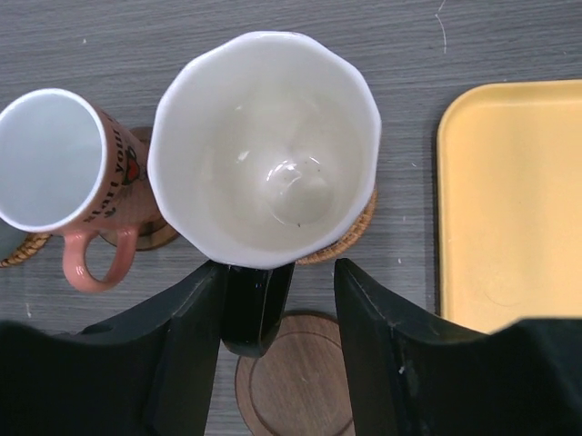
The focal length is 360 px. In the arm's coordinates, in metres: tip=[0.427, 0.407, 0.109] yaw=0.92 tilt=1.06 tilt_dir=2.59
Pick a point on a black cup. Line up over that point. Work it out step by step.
Black cup: at (255, 313)
Going straight down, the gripper lands at: (280, 264)
Offset right in the image ≈ -0.005 m
Offset up in the image ≈ -0.019 m
Image right, in the arm's axes = (cos(yaw), sin(yaw)) = (cos(0.92), sin(0.92)) = (0.606, 0.796)
Image up, in the arm's axes = (-sin(yaw), cos(yaw)) = (-0.796, 0.606)
Move = offset right × image right + offset up × image up = -0.005 × (0.606, 0.796) + (-0.019) × (-0.796, 0.606) = (0.012, -0.015) m
Goal = tip + move = (0.427, 0.407) + (0.012, -0.015) = (0.439, 0.392) m
Distance to move = √(0.012² + (-0.015)²) = 0.019 m
Lined up before moving (within 0.02 m)? 0.019 < 0.02, so yes
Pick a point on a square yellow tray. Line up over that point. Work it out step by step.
Square yellow tray: at (509, 200)
Going straight down, the gripper lands at: (280, 264)
Offset right in the image ≈ 0.127 m
Offset up in the image ≈ 0.041 m
Image right, in the arm's axes = (cos(yaw), sin(yaw)) = (cos(0.92), sin(0.92)) = (0.606, 0.796)
Image up, in the arm's axes = (-sin(yaw), cos(yaw)) = (-0.796, 0.606)
Move = offset right × image right + offset up × image up = 0.127 × (0.606, 0.796) + 0.041 × (-0.796, 0.606) = (0.044, 0.126) m
Goal = tip + move = (0.427, 0.407) + (0.044, 0.126) = (0.471, 0.533) m
Distance to move = √(0.044² + 0.126²) = 0.133 m
Lined up before moving (within 0.02 m)? 0.133 ≥ 0.02, so no
